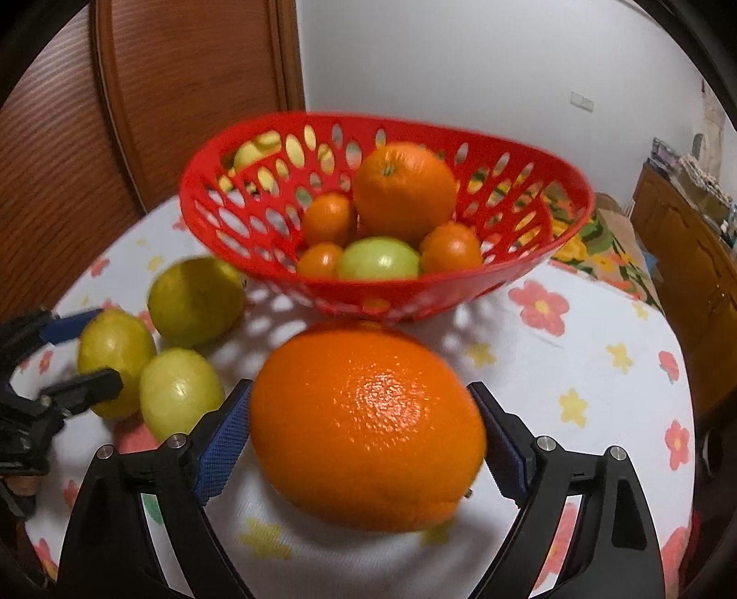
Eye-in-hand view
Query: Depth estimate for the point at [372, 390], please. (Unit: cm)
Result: 7.7 centimetres.
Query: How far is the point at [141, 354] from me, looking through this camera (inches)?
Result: 5.1 inches.
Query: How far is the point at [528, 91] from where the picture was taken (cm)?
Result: 116.0 centimetres.
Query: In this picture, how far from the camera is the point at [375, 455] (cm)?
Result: 6.6 centimetres.
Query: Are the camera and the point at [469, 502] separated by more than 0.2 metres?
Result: No.
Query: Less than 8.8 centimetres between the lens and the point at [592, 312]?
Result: No.
